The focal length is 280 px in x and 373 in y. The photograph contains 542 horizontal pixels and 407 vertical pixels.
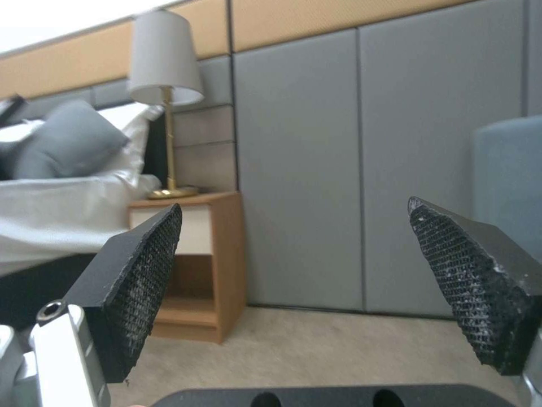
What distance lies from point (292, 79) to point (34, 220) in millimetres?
908

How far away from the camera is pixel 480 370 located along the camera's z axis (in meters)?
0.82

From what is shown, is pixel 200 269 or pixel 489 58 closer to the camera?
pixel 489 58

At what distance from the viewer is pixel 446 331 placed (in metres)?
1.04

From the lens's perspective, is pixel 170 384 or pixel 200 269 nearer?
pixel 170 384

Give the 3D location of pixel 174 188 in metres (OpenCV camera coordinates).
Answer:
(-0.405, -0.049, 1.138)

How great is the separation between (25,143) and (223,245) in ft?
2.25

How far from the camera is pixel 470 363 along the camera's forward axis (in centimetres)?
86.0

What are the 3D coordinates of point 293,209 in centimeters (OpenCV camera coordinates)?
(9.3, 1.6, 116.4)

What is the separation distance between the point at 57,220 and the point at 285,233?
800 mm

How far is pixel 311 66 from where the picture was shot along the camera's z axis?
3.449ft

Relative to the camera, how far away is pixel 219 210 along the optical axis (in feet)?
3.37

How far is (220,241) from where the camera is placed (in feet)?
3.37

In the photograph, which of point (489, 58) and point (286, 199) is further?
point (286, 199)

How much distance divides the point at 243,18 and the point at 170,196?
61.2 cm

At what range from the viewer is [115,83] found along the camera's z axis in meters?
1.41

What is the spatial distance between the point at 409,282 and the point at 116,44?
1.61 m

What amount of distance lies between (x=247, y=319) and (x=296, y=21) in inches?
37.52

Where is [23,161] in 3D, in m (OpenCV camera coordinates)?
(-0.769, -0.099, 0.843)

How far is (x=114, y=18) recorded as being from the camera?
1380mm

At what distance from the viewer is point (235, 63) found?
1.16 m
